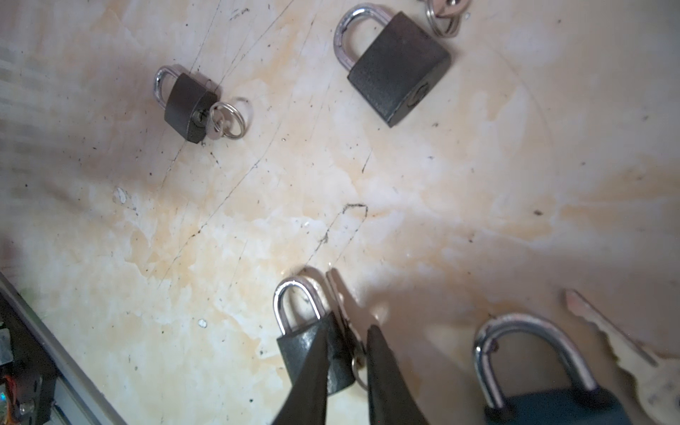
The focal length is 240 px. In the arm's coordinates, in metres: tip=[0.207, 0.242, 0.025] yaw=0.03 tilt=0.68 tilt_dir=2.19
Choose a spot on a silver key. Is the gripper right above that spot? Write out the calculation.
Silver key: pixel (340, 298)
Spot straight below the gripper: (356, 328)
Offset right in the image ≈ -0.009 m
Offset up in the image ≈ 0.011 m
Image right, in the arm's axes = (cos(yaw), sin(yaw)) = (cos(0.03), sin(0.03)) = (1.000, 0.030)
Image up, in the arm's axes = (-sin(yaw), cos(yaw)) = (-0.030, 1.000)
Move = offset right × image right + offset up × image up = -0.009 × (1.000, 0.030) + 0.011 × (-0.030, 1.000) = (-0.009, 0.011) m
Target = tip + move = (0.207, 0.242) + (-0.009, 0.011) = (0.198, 0.253) m
Length of the move = √((-0.009)² + 0.011²) = 0.014 m
Lined up (within 0.02 m)? 0.014 < 0.02, so yes
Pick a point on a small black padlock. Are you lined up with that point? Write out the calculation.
Small black padlock: pixel (312, 353)
Spot straight below the gripper: (356, 328)
Offset right in the image ≈ -0.003 m
Offset up in the image ≈ 0.004 m
Image right, in the arm's axes = (cos(yaw), sin(yaw)) = (cos(0.03), sin(0.03)) = (1.000, 0.030)
Image up, in the arm's axes = (-sin(yaw), cos(yaw)) = (-0.030, 1.000)
Move = offset right × image right + offset up × image up = -0.003 × (1.000, 0.030) + 0.004 × (-0.030, 1.000) = (-0.003, 0.004) m
Target = tip + move = (0.207, 0.242) + (-0.003, 0.004) = (0.204, 0.246) m
Length of the move = √((-0.003)² + 0.004²) = 0.005 m
Lined up (within 0.02 m)? 0.005 < 0.02, so yes
